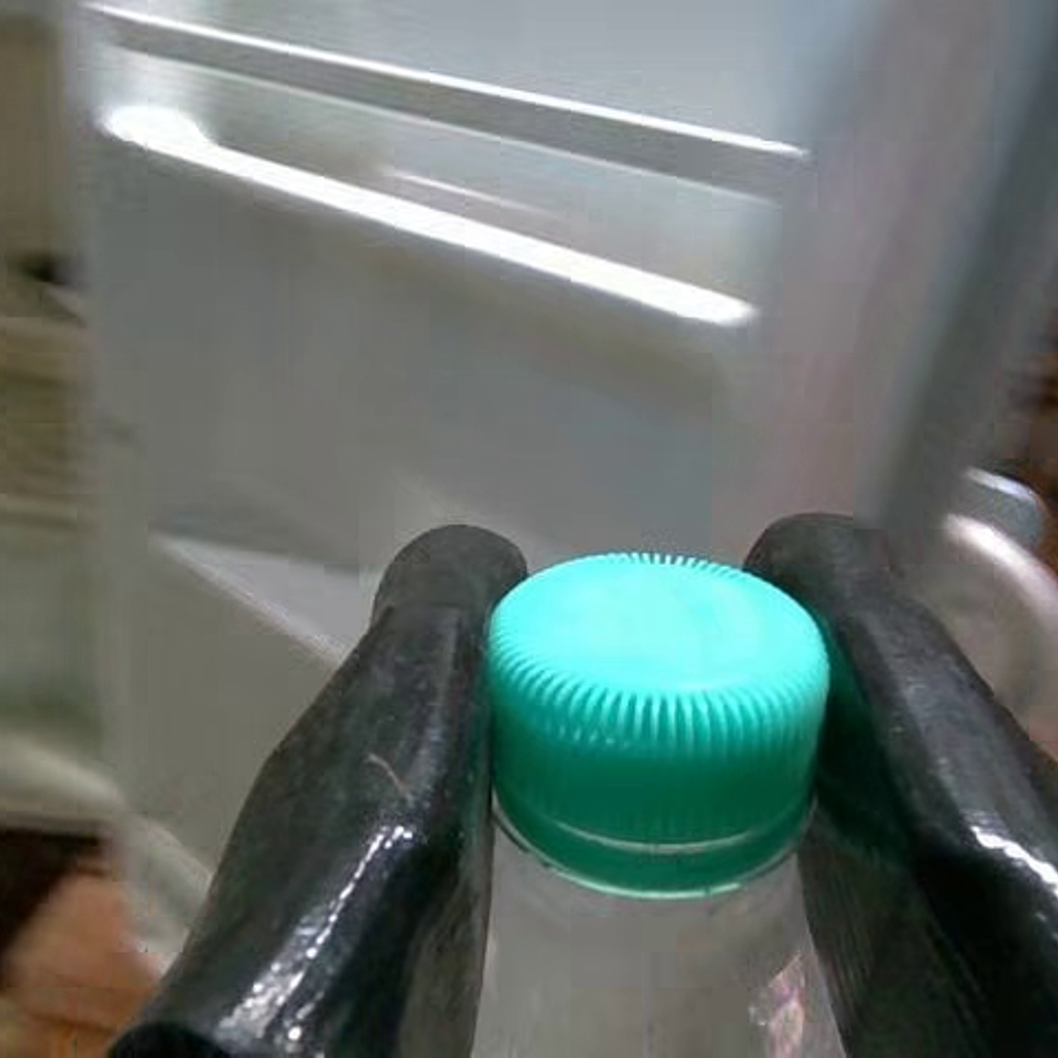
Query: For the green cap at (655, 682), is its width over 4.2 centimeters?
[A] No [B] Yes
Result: [A]
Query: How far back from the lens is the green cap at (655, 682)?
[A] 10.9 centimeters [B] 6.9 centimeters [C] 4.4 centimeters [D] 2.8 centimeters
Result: [B]
